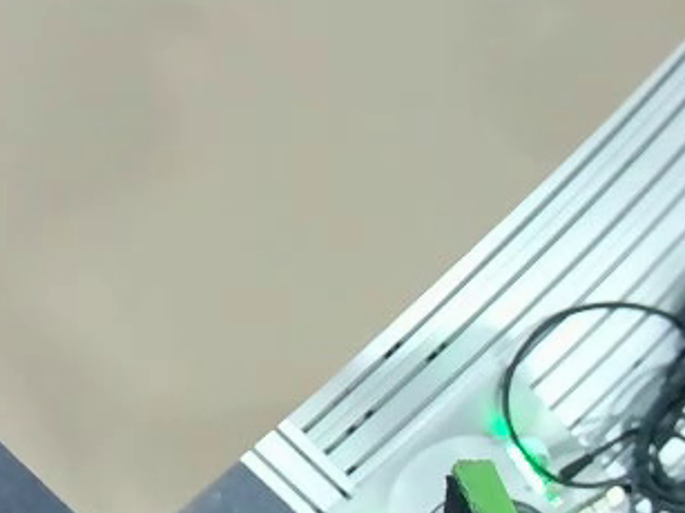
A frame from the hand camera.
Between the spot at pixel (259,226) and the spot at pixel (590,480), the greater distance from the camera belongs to the spot at pixel (590,480).
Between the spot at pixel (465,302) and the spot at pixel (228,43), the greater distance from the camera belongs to the spot at pixel (465,302).
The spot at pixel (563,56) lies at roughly 21.9 inches from the camera.
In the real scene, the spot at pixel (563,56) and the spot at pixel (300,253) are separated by 9.3 inches, point to point.
